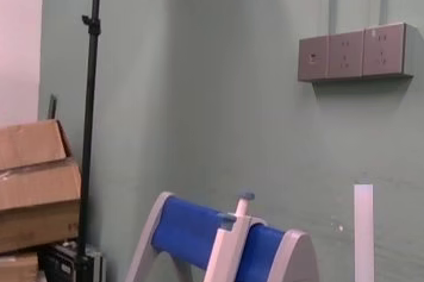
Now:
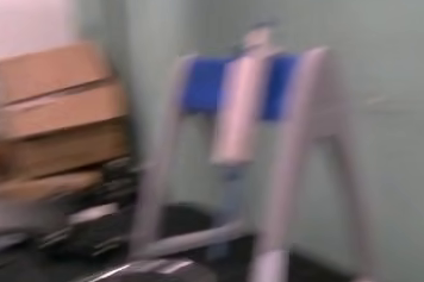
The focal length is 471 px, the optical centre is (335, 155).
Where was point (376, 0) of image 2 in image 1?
[348, 137]
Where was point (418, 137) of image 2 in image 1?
[379, 273]
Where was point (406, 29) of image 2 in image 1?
[374, 169]
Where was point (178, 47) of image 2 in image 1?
[146, 139]
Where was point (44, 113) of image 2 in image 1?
out of view
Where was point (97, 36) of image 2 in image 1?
[61, 110]
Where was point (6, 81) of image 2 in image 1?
out of view
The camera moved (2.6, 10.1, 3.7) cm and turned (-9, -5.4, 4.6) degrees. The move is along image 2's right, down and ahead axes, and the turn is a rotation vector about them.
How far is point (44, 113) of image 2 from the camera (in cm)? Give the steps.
Match in image 1: out of view, so can't triangulate
Depth by eye ~ 162.1 cm
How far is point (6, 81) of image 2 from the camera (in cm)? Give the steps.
Match in image 1: out of view, so can't triangulate
Depth by eye ~ 158.8 cm
